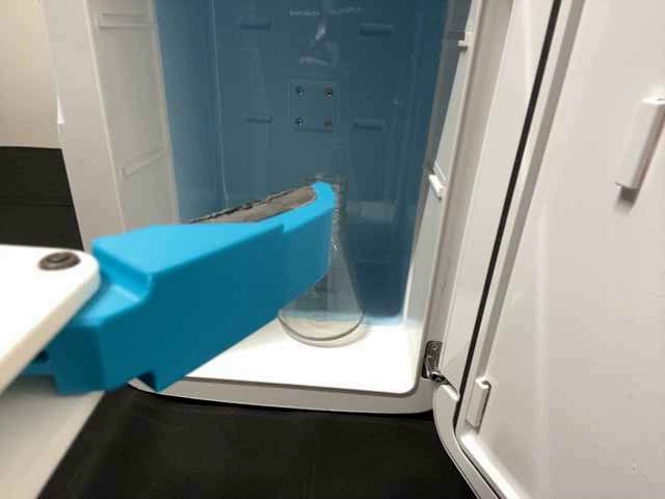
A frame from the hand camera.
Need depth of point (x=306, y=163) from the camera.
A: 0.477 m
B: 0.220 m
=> A: 0.477 m
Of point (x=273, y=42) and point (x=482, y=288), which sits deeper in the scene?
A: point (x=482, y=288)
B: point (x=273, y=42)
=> B: point (x=273, y=42)
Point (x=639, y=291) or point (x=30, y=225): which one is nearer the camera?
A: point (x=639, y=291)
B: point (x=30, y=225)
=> A: point (x=639, y=291)
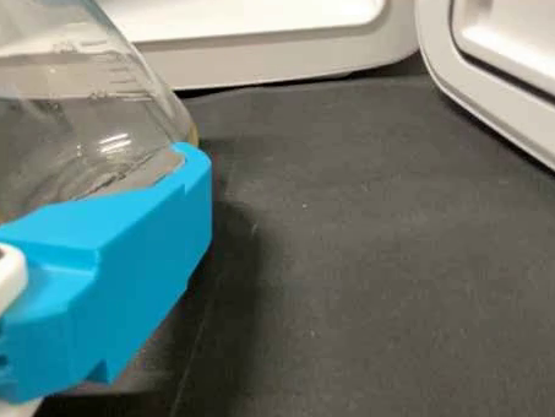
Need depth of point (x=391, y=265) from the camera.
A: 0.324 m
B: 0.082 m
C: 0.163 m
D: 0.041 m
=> C: 0.163 m
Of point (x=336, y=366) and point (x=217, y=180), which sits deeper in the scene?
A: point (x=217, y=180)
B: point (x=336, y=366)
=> A: point (x=217, y=180)
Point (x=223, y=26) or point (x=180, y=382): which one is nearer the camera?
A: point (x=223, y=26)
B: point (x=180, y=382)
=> B: point (x=180, y=382)
